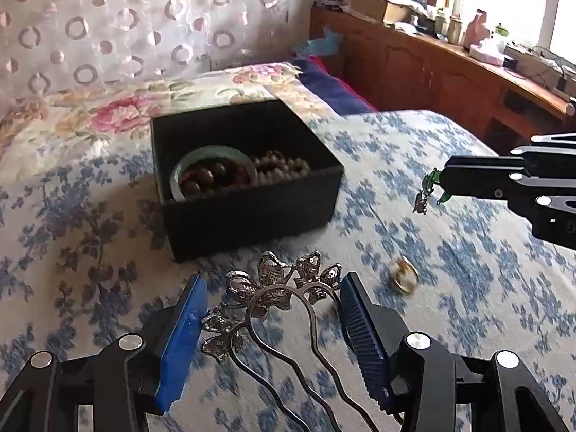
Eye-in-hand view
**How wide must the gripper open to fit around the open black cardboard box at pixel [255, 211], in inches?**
5.7 in

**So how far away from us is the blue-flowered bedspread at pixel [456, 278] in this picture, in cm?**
21.6 cm

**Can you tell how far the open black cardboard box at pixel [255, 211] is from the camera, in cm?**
21.3 cm

